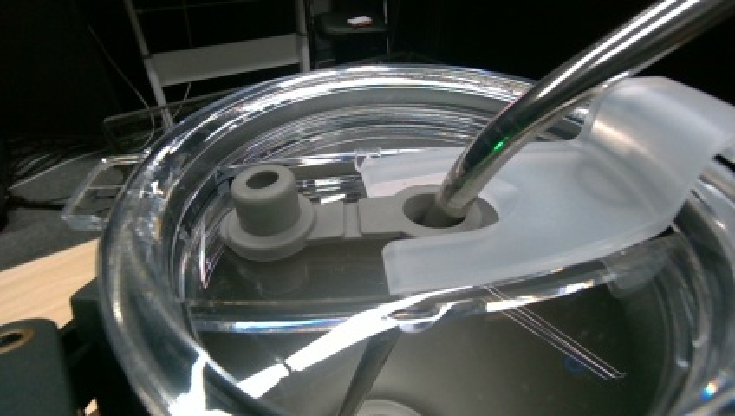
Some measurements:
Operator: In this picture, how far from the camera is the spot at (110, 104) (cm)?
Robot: 159
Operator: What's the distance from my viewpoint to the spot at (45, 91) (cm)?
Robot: 157
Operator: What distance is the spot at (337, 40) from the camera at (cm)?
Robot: 214
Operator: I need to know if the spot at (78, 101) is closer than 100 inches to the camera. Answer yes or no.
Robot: Yes.
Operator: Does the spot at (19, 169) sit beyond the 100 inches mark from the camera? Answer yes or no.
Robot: No.
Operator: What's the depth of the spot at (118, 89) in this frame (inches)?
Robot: 65
